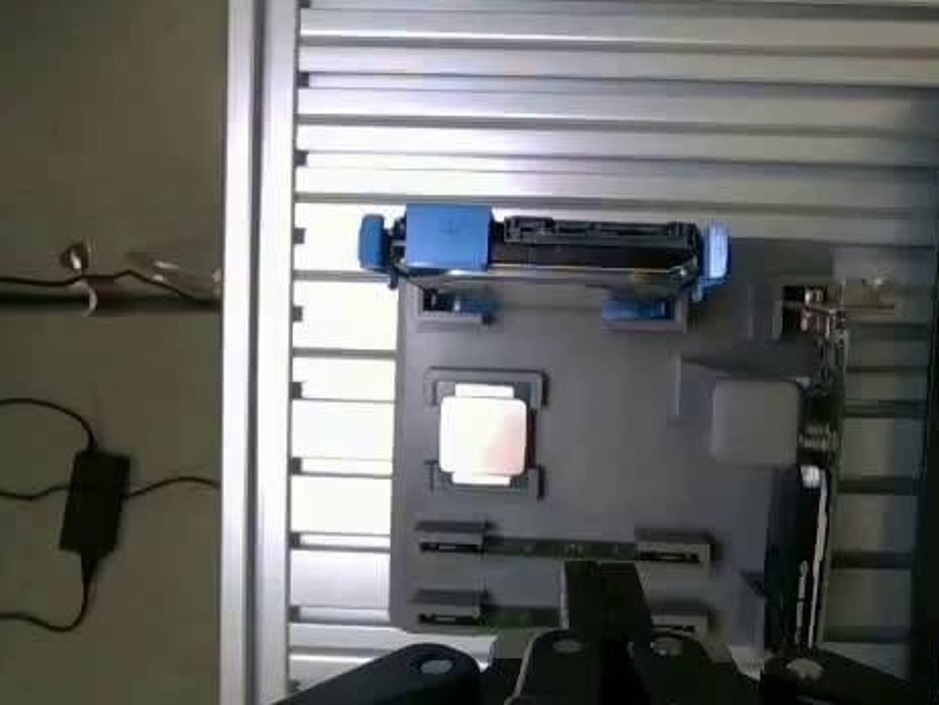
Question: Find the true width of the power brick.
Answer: Probably around 9cm.

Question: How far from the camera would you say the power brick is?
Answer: Maybe 126cm.

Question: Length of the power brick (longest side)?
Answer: Best guess, 19cm.

